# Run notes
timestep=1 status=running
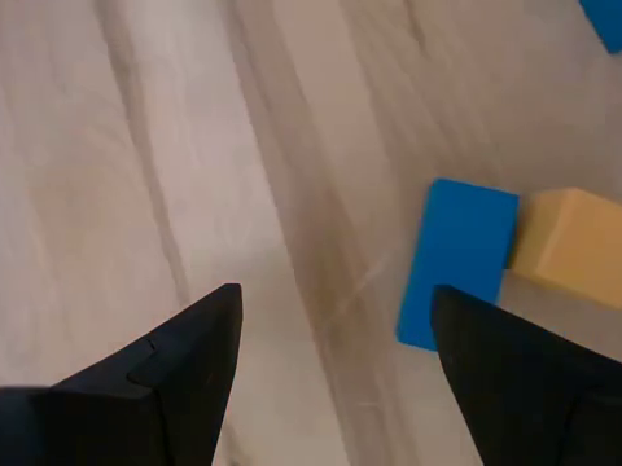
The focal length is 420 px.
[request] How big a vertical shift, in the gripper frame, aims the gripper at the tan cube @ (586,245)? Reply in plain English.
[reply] Nudge it 0.9 cm up.
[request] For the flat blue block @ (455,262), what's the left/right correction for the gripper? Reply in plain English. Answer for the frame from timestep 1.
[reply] About 4.5 cm right.
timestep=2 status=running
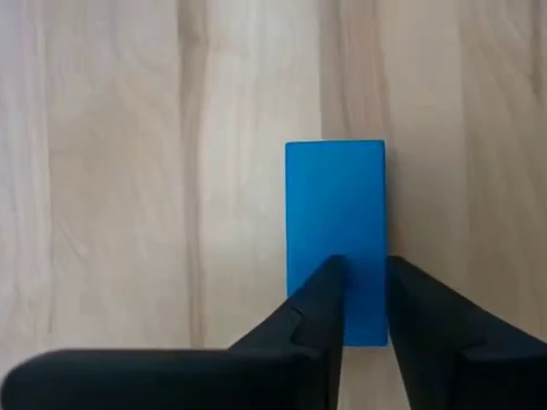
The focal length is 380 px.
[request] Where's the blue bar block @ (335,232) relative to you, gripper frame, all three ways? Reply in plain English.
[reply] It's 0.8 cm left, 1.5 cm up and 0.1 cm back.
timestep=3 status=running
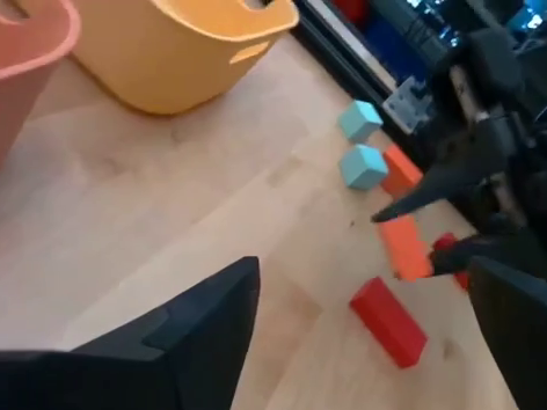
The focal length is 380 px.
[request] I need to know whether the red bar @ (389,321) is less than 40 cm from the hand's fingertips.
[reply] Yes.
